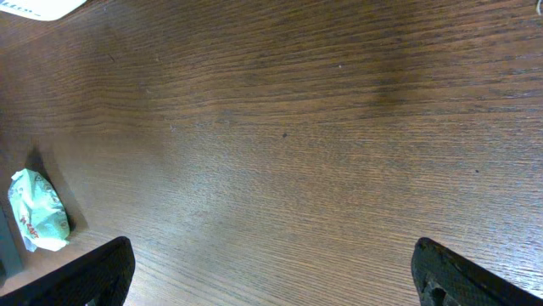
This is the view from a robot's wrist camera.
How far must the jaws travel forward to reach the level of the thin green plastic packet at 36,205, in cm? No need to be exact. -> The approach-axis offset between the TCP and the thin green plastic packet at 36,205 is 22 cm.
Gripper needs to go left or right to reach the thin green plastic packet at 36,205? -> Relative to the end effector, the thin green plastic packet at 36,205 falls on the left.
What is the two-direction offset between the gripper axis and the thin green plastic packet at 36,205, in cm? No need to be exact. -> The in-plane displacement from the gripper axis to the thin green plastic packet at 36,205 amounts to 31 cm left and 14 cm down.
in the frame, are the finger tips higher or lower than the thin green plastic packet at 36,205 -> The finger tips are lower in the frame.
